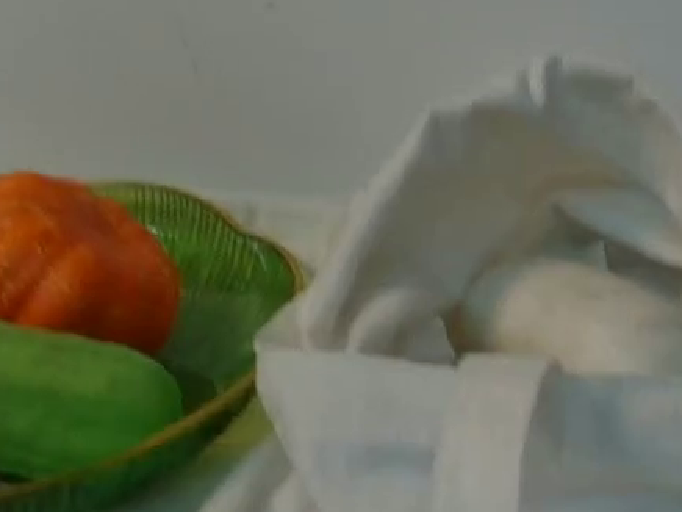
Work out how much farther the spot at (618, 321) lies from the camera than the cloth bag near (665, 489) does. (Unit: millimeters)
about 69mm
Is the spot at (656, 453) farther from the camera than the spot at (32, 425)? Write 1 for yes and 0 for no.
0
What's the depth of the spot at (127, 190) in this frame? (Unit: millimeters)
about 615mm
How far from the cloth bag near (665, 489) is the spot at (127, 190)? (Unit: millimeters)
about 308mm
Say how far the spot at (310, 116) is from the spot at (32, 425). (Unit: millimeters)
about 219mm
